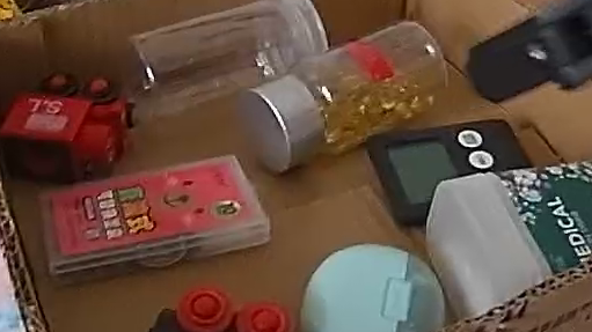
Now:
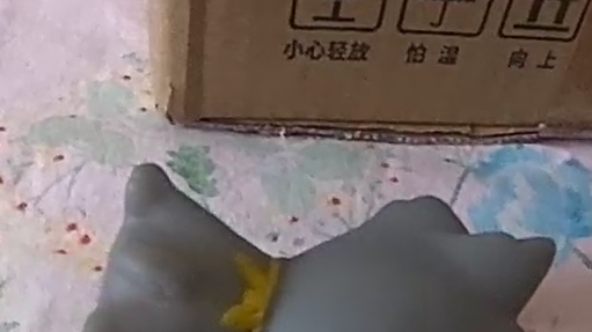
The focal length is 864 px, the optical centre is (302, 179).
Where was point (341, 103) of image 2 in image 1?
out of view
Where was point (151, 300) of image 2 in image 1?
out of view
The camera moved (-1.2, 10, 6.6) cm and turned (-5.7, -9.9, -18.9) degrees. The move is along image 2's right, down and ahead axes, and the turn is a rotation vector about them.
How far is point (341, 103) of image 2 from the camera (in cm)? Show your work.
Match in image 1: out of view, so can't triangulate
Depth by eye ≈ 20.4 cm
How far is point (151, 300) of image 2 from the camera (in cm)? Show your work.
Match in image 1: out of view, so can't triangulate
Depth by eye ≈ 12.3 cm
